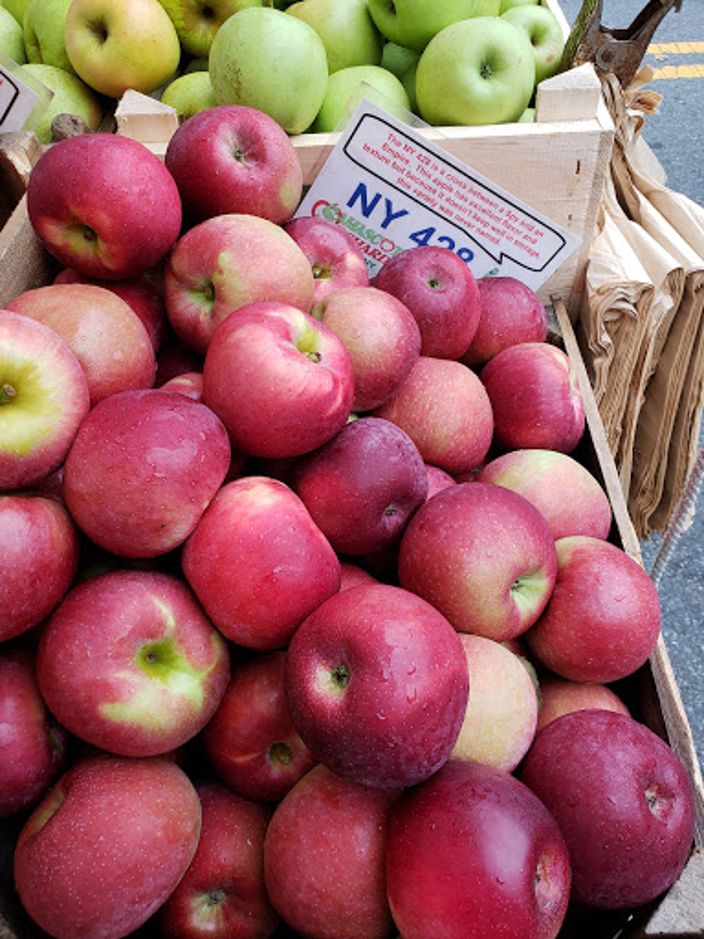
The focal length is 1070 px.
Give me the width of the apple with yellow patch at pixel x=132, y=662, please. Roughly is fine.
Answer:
Around 0.08 meters, I'd say.
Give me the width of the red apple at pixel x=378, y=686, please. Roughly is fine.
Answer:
Looks like 0.07 meters.
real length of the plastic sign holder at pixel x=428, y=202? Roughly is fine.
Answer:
I'd say 0.15 meters.
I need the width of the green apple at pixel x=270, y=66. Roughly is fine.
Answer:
Something like 0.08 meters.
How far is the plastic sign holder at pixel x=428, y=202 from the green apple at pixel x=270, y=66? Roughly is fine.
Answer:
Approximately 0.13 meters.
